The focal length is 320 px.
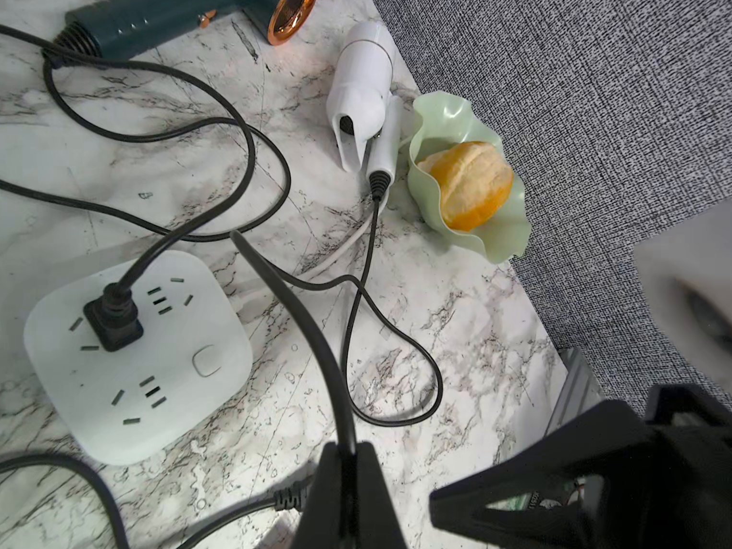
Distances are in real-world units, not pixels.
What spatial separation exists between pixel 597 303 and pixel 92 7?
2.232ft

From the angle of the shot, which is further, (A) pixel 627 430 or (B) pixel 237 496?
(B) pixel 237 496

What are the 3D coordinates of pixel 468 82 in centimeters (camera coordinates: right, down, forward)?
(16.4, -29.3, 54.0)

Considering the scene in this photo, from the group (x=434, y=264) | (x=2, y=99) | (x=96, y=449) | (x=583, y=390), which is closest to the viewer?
(x=96, y=449)

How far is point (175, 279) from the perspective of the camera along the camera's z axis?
18.8 cm

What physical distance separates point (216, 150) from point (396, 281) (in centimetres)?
21.2

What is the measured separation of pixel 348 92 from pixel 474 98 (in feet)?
1.047

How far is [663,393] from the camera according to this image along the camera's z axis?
0.120 metres

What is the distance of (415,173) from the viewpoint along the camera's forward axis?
35.5cm

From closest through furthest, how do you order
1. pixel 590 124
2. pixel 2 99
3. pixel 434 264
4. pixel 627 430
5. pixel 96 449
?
1. pixel 627 430
2. pixel 96 449
3. pixel 2 99
4. pixel 434 264
5. pixel 590 124

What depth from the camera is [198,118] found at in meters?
0.262

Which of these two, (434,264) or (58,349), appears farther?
(434,264)

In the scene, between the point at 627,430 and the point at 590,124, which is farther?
the point at 590,124

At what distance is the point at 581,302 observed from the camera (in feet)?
1.836

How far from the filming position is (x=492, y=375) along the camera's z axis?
413 mm

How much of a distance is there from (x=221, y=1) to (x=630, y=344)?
0.684 meters

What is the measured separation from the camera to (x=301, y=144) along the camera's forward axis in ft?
1.068

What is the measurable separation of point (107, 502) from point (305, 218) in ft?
0.757

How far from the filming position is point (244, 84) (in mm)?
303

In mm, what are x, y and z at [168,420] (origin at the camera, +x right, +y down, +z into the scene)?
(-108, 75, 167)

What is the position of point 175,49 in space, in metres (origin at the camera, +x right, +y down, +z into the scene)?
(-0.166, -0.182, 0.266)

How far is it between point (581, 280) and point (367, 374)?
1.419 ft

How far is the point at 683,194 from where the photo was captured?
445 mm
